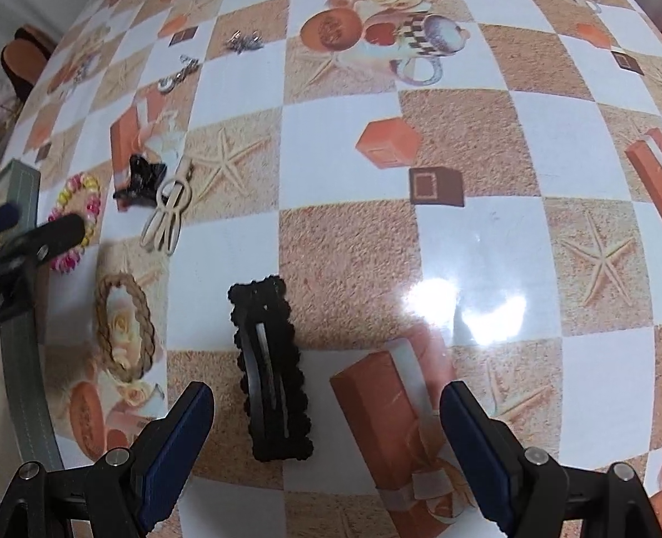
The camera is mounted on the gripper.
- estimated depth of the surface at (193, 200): 17.7 centimeters
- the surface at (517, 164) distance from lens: 14.6 centimeters
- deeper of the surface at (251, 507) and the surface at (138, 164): the surface at (138, 164)
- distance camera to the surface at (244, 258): 16.2 centimeters
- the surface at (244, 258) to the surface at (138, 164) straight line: 9.1 centimeters
